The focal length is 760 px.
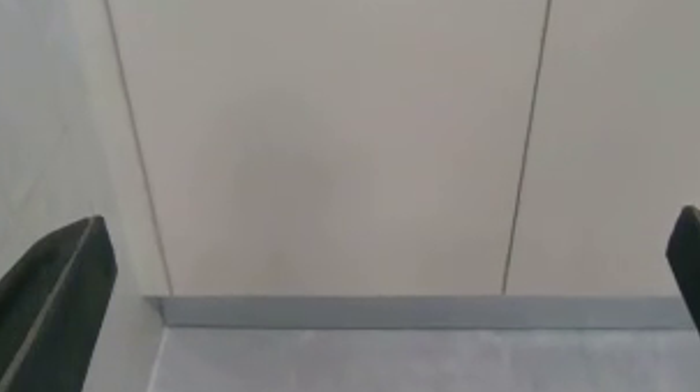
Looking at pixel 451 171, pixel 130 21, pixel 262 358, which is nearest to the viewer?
pixel 130 21

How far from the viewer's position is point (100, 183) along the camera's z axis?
0.762 metres

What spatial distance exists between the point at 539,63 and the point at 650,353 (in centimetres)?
46.2

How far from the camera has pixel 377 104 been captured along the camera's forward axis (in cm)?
74.0

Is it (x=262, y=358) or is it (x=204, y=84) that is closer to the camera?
(x=204, y=84)

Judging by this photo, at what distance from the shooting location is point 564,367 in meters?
0.944

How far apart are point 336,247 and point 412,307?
18.6 centimetres

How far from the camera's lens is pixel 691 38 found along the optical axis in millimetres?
701

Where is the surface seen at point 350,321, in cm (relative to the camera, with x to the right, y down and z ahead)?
(-0.2, 16.8, 99.1)

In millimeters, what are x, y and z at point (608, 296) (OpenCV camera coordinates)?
(307, 120, 892)

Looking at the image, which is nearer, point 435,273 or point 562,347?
point 435,273

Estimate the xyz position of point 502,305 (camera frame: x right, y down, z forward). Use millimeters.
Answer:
(197, 144, 978)

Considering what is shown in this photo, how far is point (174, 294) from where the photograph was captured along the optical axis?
2.910 ft

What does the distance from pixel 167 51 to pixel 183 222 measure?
0.200m

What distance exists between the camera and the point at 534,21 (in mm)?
691

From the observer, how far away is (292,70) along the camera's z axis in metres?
0.720

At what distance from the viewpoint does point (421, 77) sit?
722mm

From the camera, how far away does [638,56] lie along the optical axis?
711 millimetres

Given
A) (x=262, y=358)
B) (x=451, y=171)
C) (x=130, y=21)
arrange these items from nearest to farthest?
(x=130, y=21)
(x=451, y=171)
(x=262, y=358)

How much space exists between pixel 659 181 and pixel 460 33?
0.275 m

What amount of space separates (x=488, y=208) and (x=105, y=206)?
40.2 cm

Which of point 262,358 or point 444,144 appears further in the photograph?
point 262,358

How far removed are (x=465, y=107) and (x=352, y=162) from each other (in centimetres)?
12.7
